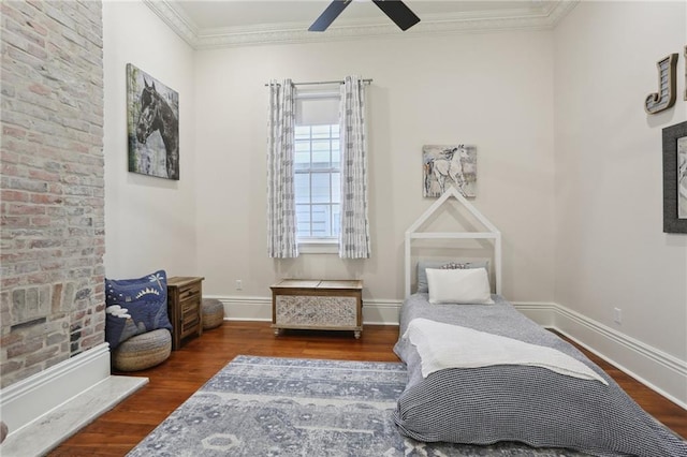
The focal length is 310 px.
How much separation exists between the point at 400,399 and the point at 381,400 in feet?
1.09

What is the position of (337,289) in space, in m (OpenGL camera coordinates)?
(-0.06, -0.64, -3.26)

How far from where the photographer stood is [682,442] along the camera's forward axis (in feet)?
5.30

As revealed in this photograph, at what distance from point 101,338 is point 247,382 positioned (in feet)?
3.79

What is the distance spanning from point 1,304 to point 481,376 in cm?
264

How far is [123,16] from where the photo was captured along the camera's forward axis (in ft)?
9.22

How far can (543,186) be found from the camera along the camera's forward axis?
3.50m

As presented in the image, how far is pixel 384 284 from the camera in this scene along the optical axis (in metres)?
3.71

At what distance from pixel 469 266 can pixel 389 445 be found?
86.0 inches

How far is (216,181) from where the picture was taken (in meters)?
3.91

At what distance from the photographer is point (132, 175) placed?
9.52 ft

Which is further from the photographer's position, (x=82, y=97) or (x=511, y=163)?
(x=511, y=163)

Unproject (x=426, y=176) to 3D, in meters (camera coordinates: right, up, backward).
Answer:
(0.97, 0.60, -3.61)

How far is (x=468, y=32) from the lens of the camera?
3.55 m

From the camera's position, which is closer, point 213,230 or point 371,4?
point 371,4

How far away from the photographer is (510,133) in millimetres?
3541

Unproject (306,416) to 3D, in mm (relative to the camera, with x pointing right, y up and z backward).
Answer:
(-226, -1152, -1899)

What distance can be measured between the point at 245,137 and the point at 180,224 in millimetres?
1303

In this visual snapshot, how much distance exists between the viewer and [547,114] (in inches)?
138

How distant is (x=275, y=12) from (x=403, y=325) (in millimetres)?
3651
